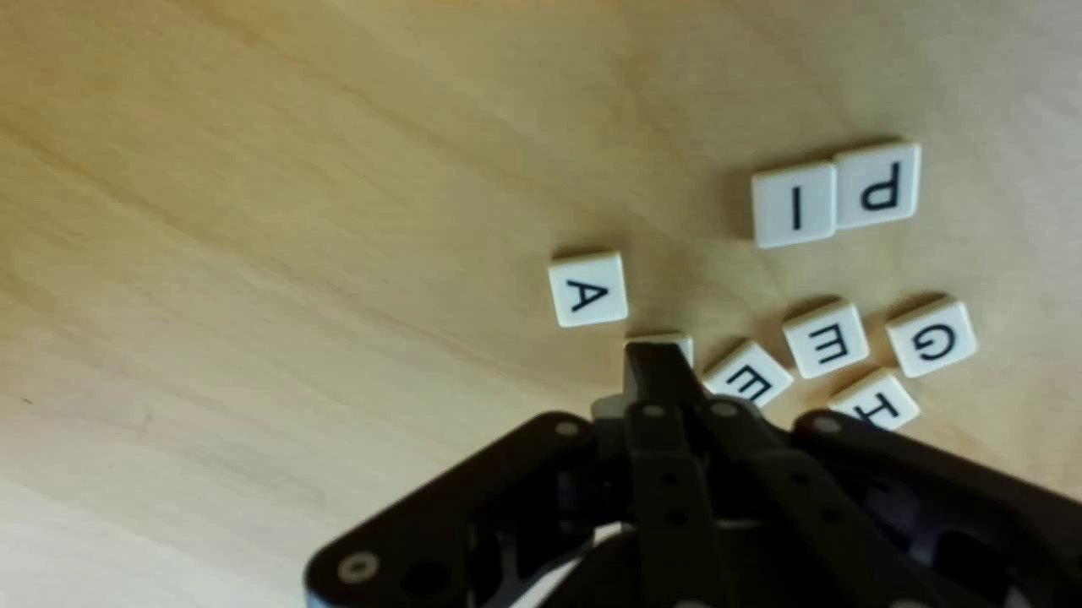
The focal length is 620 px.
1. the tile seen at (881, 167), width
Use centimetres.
1.9 centimetres wide.
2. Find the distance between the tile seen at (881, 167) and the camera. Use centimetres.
Depth: 14.4 centimetres.
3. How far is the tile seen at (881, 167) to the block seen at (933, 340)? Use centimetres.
It comes to 5.3 centimetres.
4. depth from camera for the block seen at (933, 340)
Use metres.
I'd estimate 0.165 metres.
